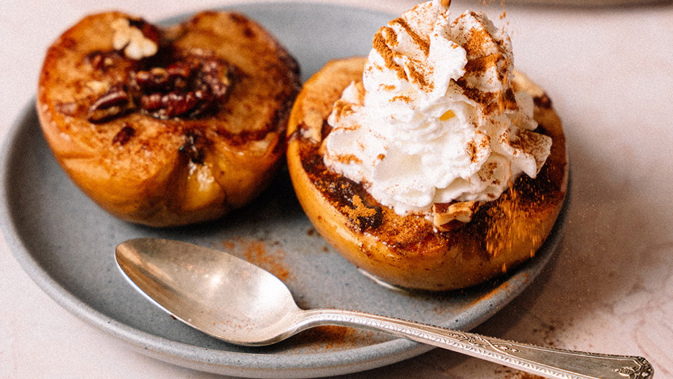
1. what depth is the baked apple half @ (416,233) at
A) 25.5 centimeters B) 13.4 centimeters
A
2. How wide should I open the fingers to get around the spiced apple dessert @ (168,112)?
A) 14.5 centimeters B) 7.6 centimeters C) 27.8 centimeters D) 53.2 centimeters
B
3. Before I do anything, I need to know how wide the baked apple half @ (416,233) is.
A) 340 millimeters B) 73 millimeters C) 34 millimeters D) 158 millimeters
B
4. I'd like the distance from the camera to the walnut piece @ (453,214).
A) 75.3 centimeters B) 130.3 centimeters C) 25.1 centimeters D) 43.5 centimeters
C
